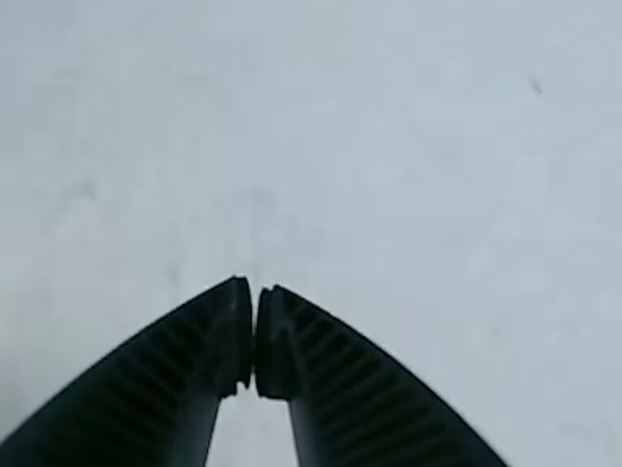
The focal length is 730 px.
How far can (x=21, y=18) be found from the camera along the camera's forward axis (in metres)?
0.305

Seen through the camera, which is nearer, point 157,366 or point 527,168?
point 157,366

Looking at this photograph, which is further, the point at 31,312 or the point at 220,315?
the point at 31,312

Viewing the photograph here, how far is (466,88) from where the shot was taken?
299mm

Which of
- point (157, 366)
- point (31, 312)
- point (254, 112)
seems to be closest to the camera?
point (157, 366)

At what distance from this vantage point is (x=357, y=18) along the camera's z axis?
313 millimetres

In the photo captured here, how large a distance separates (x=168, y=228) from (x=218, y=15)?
10.3 cm

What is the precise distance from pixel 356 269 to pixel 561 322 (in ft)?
0.241

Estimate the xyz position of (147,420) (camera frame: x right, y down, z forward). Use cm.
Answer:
(-2.2, 2.5, 9.9)

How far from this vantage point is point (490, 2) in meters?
0.320

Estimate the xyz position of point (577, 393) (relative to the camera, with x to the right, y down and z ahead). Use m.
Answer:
(0.089, 0.053, 0.246)

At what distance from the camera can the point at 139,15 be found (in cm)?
30.8

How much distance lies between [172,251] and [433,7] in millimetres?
158

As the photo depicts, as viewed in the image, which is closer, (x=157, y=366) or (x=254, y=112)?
(x=157, y=366)

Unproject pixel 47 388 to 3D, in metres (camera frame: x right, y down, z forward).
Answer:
(-0.085, 0.050, 0.237)

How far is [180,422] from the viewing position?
100 millimetres

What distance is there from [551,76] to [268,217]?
13.4cm

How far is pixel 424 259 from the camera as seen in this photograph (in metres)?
0.264

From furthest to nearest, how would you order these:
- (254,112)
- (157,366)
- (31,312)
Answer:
(254,112)
(31,312)
(157,366)

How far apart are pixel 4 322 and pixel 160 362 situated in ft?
0.518

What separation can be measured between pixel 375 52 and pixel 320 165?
2.39 inches

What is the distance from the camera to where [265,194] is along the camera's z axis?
0.273m

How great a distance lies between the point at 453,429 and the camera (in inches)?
3.82
